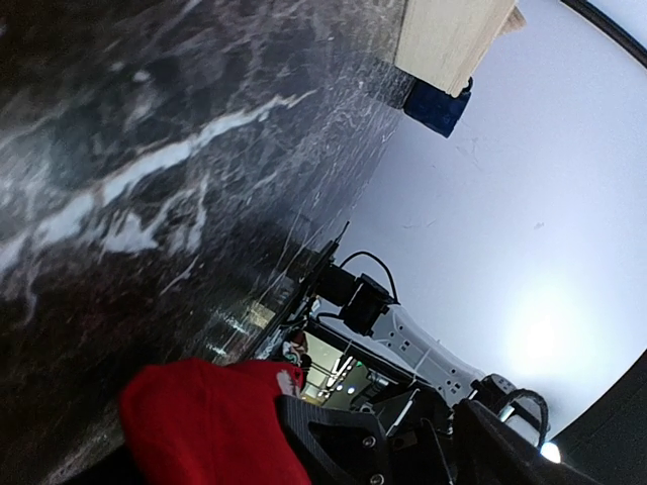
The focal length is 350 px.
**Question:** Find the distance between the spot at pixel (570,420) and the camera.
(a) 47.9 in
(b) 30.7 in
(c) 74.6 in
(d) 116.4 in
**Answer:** (b) 30.7 in

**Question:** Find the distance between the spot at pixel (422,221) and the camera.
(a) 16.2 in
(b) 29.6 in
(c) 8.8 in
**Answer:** (b) 29.6 in

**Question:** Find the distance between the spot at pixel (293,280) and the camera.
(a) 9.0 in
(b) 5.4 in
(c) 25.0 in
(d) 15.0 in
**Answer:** (d) 15.0 in

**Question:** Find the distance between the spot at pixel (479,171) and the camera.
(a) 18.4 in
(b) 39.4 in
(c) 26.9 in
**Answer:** (c) 26.9 in

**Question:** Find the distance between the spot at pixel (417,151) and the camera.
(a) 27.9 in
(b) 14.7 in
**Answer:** (a) 27.9 in

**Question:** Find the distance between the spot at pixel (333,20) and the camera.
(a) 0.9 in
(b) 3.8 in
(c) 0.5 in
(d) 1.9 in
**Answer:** (b) 3.8 in

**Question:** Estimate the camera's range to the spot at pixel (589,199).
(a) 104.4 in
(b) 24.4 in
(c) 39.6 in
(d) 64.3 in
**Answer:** (b) 24.4 in

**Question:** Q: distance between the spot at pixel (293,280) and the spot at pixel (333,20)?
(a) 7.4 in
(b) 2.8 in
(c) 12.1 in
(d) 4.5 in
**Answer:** (c) 12.1 in

